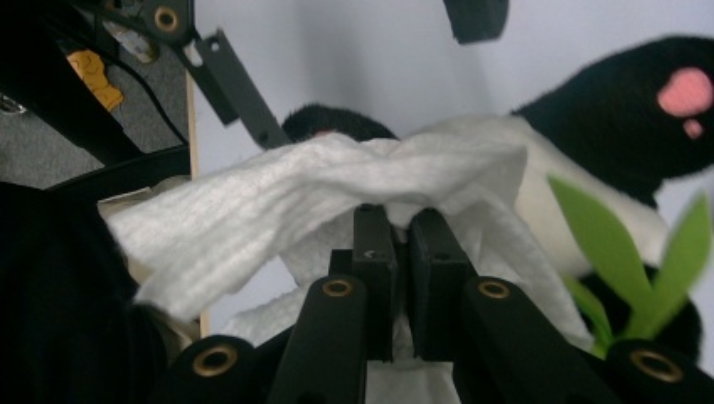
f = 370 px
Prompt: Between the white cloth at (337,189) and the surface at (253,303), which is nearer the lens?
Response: the white cloth at (337,189)

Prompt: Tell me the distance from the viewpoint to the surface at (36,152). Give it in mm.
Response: around 1009 millimeters

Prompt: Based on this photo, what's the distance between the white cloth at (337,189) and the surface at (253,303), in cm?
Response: around 14.5 centimeters

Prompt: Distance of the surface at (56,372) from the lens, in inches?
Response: around 9.9 inches

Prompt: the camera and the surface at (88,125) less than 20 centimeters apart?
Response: no

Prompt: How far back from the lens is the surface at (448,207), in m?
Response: around 0.101 meters

